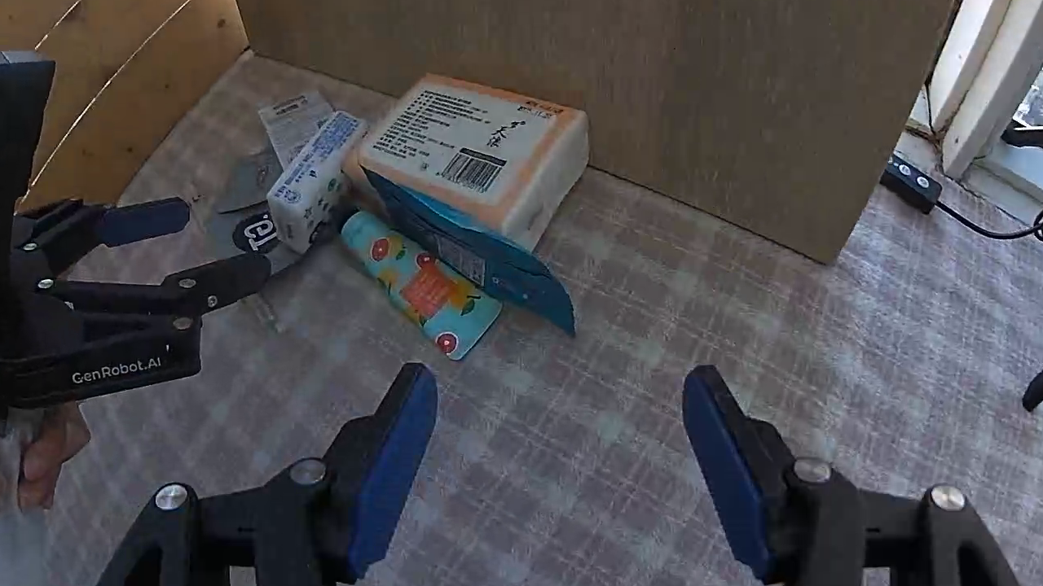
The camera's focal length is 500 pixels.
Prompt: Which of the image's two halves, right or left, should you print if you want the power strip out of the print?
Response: Left

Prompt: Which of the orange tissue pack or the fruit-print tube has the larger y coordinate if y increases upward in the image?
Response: The orange tissue pack

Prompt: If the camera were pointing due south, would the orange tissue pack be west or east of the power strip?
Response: East

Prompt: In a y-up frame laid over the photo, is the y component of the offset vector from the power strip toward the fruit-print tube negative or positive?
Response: Negative

